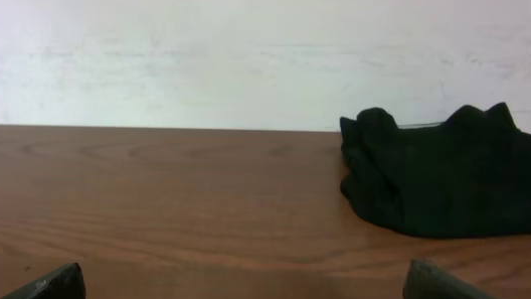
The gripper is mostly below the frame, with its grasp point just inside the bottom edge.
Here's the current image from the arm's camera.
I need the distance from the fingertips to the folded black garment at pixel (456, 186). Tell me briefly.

Around 381 mm to the folded black garment at pixel (456, 186).

